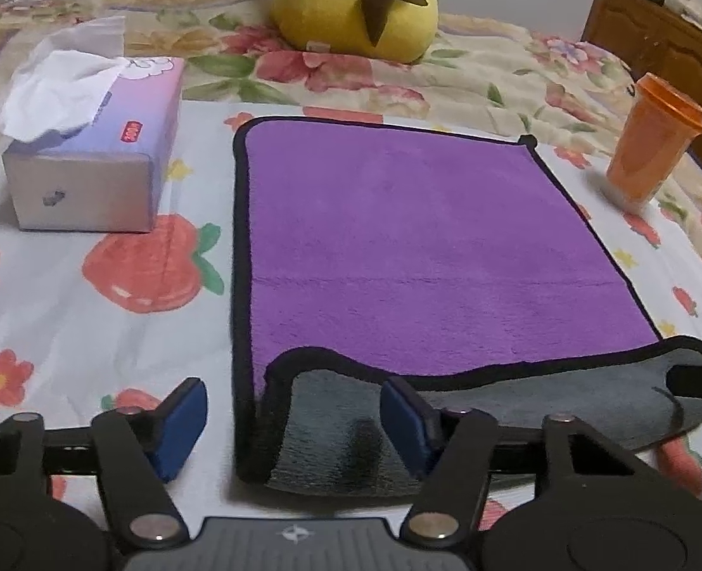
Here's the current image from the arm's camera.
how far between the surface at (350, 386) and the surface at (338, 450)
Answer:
3.2 centimeters.
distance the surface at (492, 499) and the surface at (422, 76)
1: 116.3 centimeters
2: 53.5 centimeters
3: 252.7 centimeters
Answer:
2
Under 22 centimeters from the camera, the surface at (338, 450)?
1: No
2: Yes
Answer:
2
